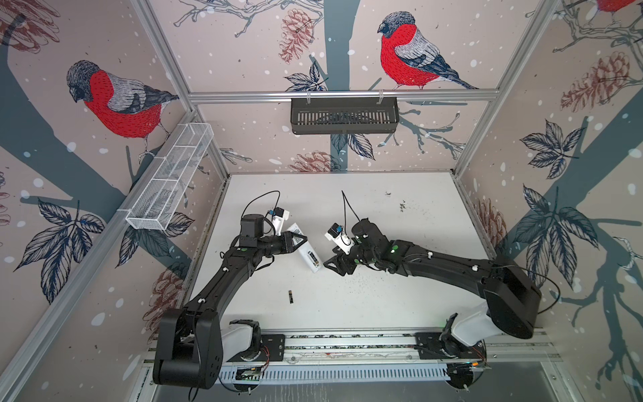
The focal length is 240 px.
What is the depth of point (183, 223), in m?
0.961
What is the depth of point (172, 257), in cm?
88.9
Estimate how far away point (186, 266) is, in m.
0.960
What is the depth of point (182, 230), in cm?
94.9
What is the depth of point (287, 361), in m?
0.729
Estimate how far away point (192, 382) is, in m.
0.404
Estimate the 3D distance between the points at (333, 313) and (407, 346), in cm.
25.0
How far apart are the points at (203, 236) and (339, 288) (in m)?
0.655
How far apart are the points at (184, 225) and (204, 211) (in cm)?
20.3
